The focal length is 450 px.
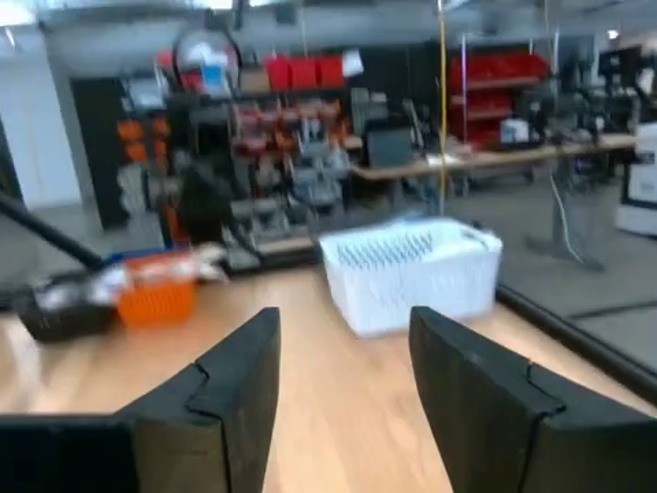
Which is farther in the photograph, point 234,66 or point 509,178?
point 509,178

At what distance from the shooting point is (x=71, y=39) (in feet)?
12.66

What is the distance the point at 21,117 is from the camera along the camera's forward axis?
3892mm

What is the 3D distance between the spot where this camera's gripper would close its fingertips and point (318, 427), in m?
0.29

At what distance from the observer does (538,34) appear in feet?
13.93

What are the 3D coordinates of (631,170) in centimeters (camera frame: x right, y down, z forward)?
(214.7, -54.0, 325.8)

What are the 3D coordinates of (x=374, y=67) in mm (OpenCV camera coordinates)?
(441, -1764, 4392)

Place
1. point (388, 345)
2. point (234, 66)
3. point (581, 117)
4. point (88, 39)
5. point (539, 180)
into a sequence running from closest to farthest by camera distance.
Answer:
1. point (388, 345)
2. point (234, 66)
3. point (581, 117)
4. point (88, 39)
5. point (539, 180)

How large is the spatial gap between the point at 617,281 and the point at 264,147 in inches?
85.47

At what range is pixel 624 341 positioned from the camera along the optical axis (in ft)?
6.72

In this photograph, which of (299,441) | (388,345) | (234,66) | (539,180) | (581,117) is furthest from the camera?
(539,180)

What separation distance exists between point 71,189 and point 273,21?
2.54m

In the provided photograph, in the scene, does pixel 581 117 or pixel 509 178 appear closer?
pixel 581 117

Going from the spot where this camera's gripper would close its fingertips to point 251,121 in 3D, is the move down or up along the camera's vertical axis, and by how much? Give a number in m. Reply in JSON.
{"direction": "up", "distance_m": 0.656}

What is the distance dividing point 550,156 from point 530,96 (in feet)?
6.26

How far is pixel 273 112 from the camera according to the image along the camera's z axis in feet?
7.30

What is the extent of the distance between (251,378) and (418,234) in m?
0.58

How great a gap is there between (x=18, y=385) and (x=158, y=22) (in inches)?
171.41

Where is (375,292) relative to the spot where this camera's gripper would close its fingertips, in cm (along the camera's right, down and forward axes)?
(4.6, 3.1, 37.3)

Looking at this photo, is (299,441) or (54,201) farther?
(54,201)

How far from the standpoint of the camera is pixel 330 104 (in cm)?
228.7

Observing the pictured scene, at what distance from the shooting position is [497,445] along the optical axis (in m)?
0.07

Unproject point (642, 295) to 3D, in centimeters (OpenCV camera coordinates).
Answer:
(168.2, 26.2, 246.4)

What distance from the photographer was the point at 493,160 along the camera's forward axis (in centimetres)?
241.0

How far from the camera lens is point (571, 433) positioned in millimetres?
54

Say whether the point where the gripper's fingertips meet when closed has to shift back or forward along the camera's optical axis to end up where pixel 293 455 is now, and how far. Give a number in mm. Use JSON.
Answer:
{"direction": "forward", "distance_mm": 228}

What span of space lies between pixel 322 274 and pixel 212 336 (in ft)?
0.77
